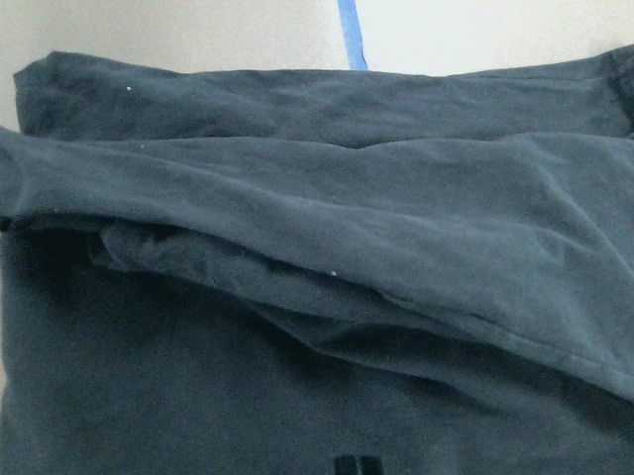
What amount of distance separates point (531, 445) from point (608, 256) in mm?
82

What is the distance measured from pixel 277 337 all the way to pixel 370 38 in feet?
0.56

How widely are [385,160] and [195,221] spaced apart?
8.7cm

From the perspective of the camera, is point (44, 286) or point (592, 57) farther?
point (592, 57)

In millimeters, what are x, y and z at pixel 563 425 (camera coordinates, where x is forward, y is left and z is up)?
(187, -100, -78)

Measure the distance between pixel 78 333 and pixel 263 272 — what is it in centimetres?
9.5

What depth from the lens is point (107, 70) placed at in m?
0.22

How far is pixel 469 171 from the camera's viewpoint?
193 millimetres

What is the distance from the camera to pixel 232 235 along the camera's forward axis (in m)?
0.16

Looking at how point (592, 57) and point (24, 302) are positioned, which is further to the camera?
point (592, 57)

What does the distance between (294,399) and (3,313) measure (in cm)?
13.1

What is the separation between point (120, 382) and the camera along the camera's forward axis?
0.19 metres

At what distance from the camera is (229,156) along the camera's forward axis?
19.7 cm

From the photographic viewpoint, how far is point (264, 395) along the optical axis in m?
0.19

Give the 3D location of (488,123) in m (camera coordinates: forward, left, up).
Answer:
(0.242, -0.090, 0.060)

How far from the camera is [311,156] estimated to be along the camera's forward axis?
7.82 inches

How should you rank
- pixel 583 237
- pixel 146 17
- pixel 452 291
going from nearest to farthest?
pixel 452 291
pixel 583 237
pixel 146 17

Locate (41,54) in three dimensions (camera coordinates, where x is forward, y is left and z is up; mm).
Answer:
(246, 150, 98)

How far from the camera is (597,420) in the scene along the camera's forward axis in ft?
0.61

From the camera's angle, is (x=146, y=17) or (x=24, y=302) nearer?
(x=24, y=302)

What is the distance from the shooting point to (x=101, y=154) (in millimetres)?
170

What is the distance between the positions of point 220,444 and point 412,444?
0.08 m

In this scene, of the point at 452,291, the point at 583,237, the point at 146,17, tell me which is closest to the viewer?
the point at 452,291
